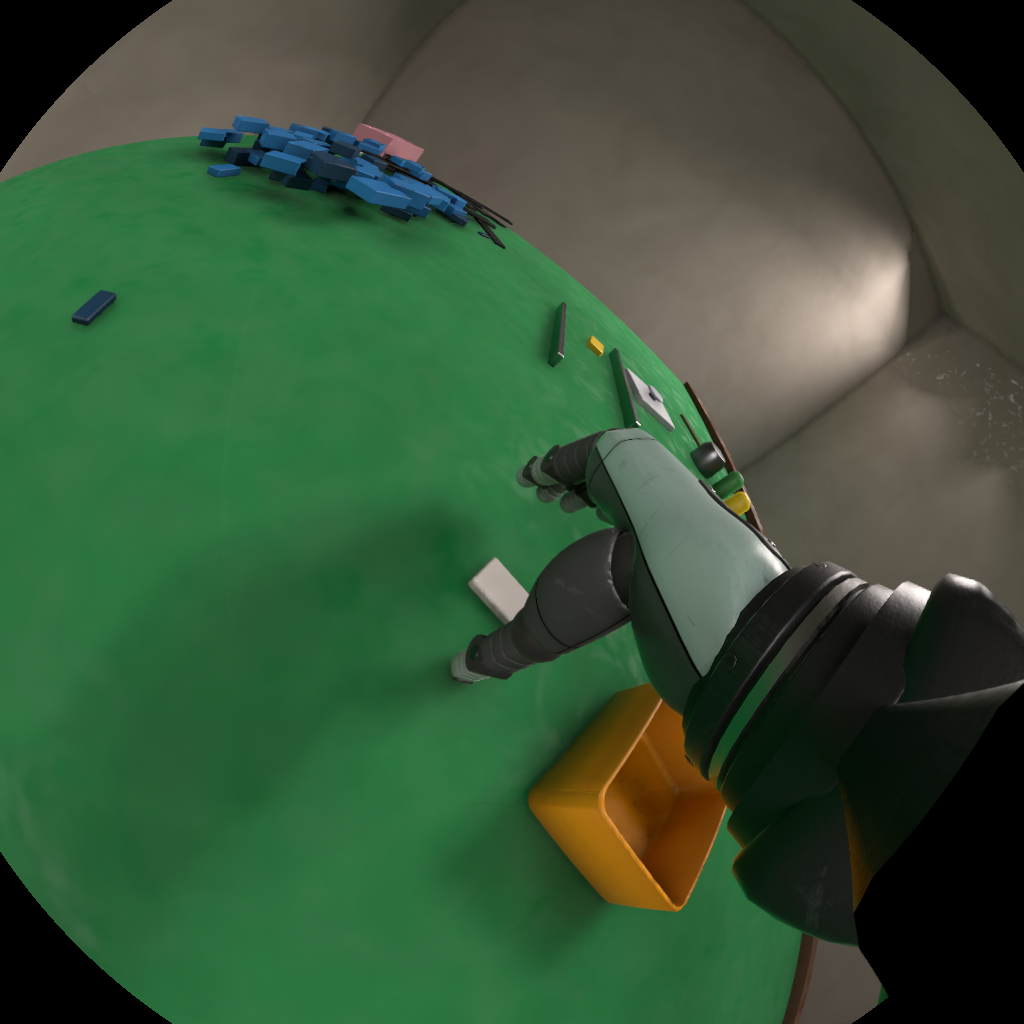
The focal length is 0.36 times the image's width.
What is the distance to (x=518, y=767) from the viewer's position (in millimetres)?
156

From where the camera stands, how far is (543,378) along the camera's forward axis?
16.53 inches

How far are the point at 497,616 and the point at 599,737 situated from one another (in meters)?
0.09

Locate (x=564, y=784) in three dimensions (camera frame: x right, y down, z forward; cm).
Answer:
(2.4, 12.6, 13.8)

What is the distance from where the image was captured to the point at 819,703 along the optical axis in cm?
3.6

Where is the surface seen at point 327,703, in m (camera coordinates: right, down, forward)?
(-0.074, 0.077, 0.122)

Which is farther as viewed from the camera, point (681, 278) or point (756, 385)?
point (756, 385)

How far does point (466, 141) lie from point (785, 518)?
334.6 centimetres

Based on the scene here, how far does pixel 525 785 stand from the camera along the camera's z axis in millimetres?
152

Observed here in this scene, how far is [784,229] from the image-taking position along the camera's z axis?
142.2cm

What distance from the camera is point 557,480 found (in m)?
0.18

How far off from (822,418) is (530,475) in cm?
335.3

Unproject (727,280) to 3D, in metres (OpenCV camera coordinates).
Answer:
(1.411, -1.515, 1.804)

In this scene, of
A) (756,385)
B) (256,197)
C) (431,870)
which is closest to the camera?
(431,870)

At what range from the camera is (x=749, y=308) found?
74.49 inches

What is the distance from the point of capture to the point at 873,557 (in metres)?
1.49

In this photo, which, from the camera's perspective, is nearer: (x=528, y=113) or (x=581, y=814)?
(x=581, y=814)

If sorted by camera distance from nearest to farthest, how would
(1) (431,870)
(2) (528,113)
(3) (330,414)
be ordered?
1. (1) (431,870)
2. (3) (330,414)
3. (2) (528,113)

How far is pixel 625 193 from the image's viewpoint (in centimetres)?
156.2

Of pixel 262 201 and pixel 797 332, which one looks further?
pixel 797 332

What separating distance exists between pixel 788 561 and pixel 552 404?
100.36 inches

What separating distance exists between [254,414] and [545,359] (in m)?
0.38

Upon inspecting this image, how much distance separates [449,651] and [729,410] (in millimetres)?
3003
